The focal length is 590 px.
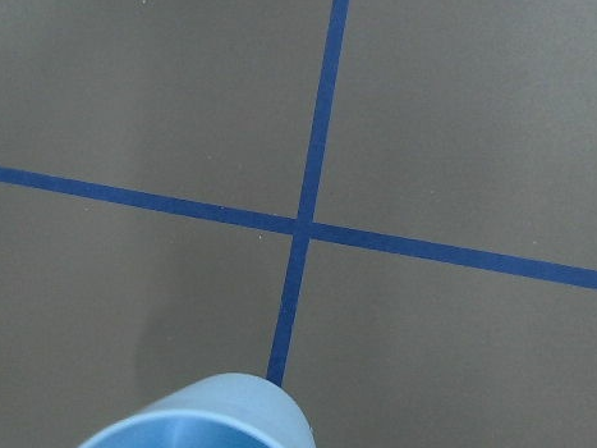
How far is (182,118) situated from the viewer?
0.377 metres

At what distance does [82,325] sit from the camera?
0.371m

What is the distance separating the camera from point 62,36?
397 mm

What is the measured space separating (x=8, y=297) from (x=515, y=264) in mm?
317

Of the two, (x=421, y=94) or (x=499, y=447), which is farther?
(x=421, y=94)

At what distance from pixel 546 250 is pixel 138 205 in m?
0.246

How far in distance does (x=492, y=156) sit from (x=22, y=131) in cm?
30.4

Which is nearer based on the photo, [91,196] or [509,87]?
[509,87]

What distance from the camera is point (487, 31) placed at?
1.161ft

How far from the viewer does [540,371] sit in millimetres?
329

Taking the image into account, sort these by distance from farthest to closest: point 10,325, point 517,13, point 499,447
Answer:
1. point 10,325
2. point 517,13
3. point 499,447

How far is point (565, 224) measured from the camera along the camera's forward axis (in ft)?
1.100

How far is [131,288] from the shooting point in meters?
0.369

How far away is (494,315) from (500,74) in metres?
0.140

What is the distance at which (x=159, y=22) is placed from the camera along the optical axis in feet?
1.269

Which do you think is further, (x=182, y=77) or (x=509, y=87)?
(x=182, y=77)

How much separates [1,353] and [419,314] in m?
0.267

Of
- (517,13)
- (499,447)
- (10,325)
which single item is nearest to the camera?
(499,447)

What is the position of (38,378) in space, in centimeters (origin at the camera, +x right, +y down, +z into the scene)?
(-16.6, 9.8, 37.1)

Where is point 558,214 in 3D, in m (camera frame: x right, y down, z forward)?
(0.146, -0.005, 0.337)

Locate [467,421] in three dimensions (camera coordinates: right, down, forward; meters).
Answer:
(0.094, 0.110, 0.331)

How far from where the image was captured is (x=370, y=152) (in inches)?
14.03

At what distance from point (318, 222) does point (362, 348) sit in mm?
78
